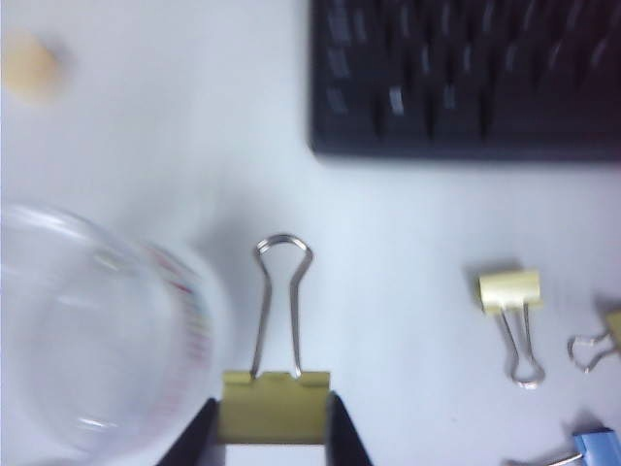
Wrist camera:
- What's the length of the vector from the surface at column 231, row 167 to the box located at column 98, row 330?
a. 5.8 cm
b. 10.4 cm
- b. 10.4 cm
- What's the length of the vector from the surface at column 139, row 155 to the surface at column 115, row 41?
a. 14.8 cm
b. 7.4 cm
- b. 7.4 cm
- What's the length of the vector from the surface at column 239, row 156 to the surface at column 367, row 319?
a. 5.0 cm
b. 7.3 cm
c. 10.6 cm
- c. 10.6 cm
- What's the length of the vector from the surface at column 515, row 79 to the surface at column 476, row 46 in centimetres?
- 2.3 cm
